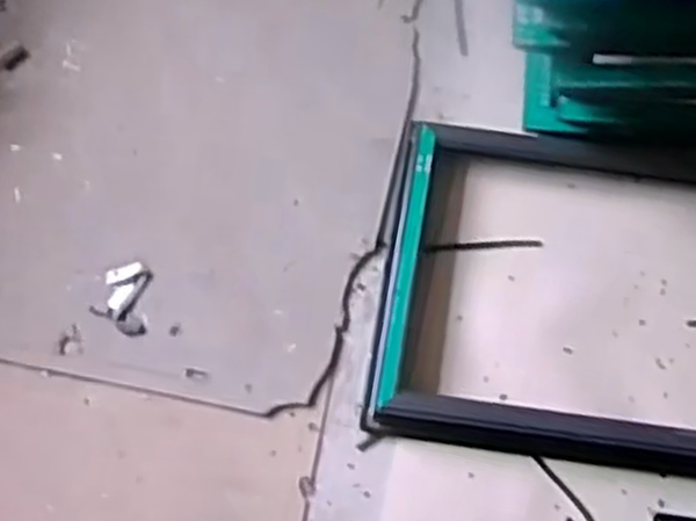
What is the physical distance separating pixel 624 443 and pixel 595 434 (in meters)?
0.055

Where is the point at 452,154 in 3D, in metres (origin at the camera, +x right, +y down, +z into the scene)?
(0.193, -0.190, 1.654)

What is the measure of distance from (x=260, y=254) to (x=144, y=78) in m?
0.420

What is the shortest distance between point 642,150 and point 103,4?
1.077 metres

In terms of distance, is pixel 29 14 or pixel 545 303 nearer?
pixel 545 303

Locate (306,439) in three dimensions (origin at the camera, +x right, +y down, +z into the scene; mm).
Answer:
(-69, 307, 1539)

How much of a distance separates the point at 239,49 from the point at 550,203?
2.192ft

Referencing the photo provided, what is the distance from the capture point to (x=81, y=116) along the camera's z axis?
178.4 centimetres

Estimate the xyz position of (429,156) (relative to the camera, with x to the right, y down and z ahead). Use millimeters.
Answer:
(149, -185, 1639)

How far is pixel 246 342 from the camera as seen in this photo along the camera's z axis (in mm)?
1612

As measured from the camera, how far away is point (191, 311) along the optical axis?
1.640 metres

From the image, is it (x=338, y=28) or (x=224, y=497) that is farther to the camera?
(x=338, y=28)

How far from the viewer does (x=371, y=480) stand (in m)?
1.509

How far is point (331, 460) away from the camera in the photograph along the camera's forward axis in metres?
1.525

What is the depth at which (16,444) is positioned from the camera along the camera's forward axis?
157.0 centimetres

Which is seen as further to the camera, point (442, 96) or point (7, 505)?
point (442, 96)

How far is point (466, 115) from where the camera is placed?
5.706 ft

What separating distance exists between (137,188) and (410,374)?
614 mm

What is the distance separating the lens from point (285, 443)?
5.055 feet

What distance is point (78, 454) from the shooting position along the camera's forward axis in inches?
61.35

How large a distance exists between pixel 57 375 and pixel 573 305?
36.08 inches
